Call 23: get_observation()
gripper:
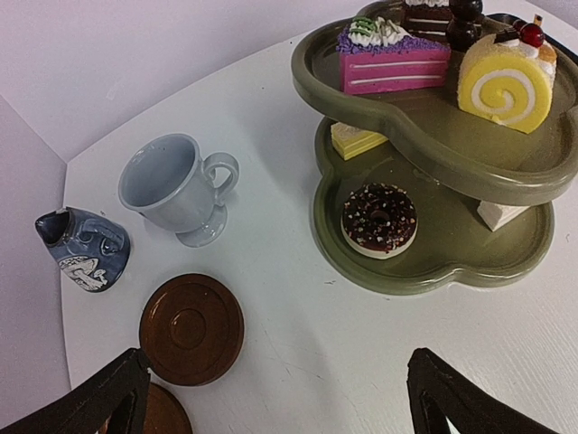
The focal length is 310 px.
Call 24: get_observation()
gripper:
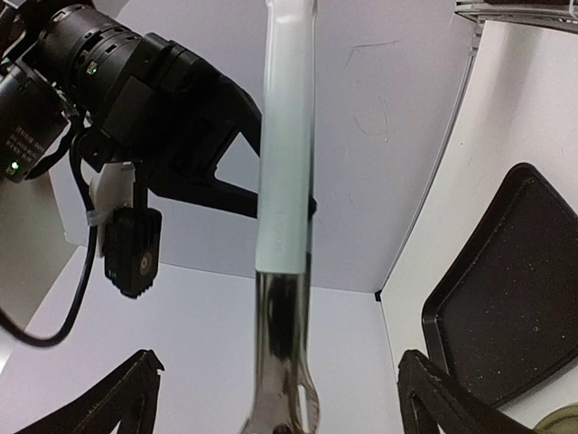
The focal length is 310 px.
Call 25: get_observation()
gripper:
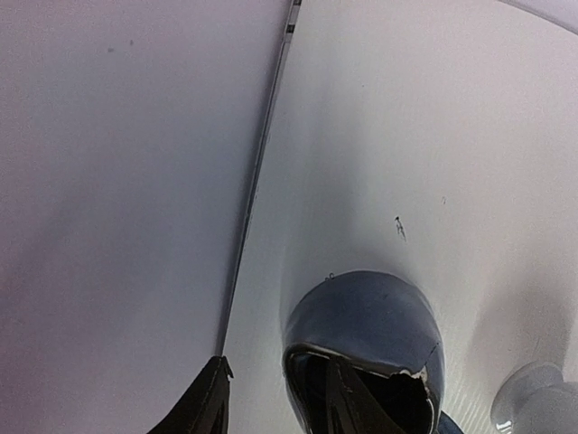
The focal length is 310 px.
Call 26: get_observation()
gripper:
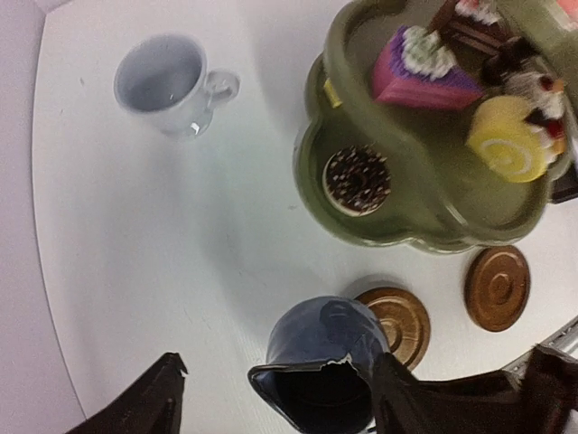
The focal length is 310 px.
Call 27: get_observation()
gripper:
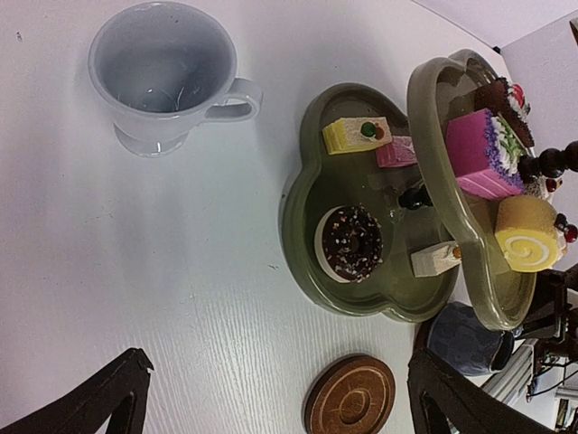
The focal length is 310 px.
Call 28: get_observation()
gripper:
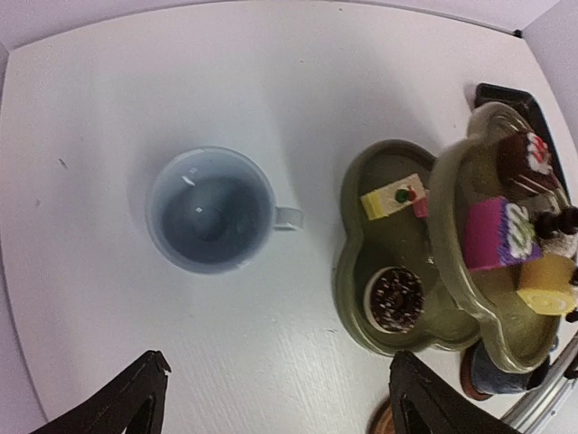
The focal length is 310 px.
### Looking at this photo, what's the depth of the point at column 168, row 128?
29.7 centimeters

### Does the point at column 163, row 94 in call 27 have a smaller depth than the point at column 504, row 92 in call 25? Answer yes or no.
no

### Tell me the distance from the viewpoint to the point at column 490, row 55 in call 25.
16.7 centimeters

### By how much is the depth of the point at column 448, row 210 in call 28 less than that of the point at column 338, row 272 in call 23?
9.4 centimeters

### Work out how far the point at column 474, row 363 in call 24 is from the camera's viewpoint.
35.0 centimeters

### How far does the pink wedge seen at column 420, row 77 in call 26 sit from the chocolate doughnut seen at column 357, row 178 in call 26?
14.0 centimeters

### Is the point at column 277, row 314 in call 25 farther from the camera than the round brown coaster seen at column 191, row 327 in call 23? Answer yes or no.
no

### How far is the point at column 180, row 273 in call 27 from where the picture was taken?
22.5 centimeters

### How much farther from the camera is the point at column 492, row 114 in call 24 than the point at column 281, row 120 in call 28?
6.2 centimeters

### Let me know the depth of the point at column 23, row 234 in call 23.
31.9 centimeters

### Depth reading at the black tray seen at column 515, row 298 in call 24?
30.3 centimeters

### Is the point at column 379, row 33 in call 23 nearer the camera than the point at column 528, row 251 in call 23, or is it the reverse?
the point at column 379, row 33 in call 23

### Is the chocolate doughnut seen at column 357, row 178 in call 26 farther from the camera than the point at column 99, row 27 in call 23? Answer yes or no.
no

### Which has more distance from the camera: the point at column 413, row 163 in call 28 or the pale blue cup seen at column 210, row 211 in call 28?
the point at column 413, row 163 in call 28

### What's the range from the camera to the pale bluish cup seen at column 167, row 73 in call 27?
20.1 centimeters

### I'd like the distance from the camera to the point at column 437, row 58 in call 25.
17.6 centimeters

